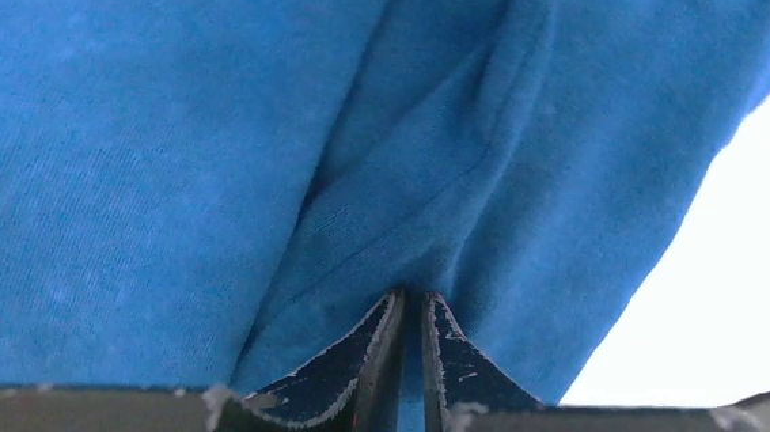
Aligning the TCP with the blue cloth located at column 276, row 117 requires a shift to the left.
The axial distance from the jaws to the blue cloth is 20 mm.
